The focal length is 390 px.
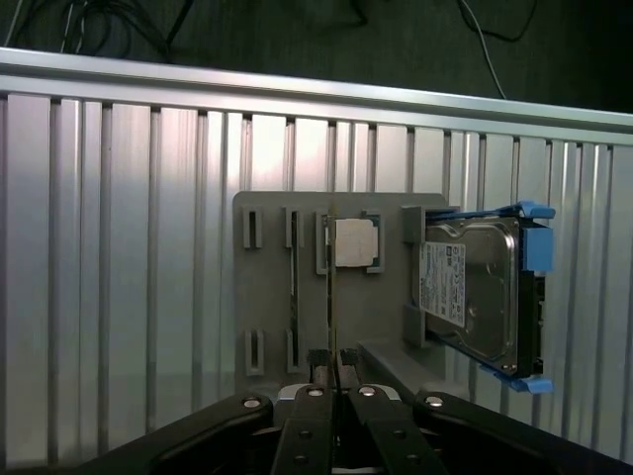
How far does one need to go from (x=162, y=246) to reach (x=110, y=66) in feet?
0.528

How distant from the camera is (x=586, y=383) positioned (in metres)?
0.434

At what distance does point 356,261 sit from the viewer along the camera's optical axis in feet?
1.168

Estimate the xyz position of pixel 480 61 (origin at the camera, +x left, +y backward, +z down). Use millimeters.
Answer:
(-563, -1318, -617)

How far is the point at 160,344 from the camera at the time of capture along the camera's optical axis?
0.347 m

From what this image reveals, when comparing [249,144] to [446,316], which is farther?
[249,144]

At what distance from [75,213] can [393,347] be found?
30.5 centimetres

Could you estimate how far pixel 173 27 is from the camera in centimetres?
110.4

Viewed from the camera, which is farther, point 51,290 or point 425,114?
point 425,114

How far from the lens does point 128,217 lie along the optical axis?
33.9 centimetres

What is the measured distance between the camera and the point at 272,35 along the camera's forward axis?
117.5cm

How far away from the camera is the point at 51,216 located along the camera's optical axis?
329 millimetres

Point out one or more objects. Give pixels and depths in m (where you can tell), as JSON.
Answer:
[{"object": "hard drive", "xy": [474, 297], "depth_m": 0.274}, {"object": "stick", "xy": [293, 283], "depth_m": 0.353}, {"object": "ram", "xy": [330, 297]}, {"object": "holder", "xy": [266, 297], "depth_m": 0.353}]

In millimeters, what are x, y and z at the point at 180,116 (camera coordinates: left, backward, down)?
(120, -346, -113)

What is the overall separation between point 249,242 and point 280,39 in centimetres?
105.3

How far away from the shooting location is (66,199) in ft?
1.082

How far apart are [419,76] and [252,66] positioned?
21.32 inches

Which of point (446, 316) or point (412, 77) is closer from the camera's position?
point (446, 316)
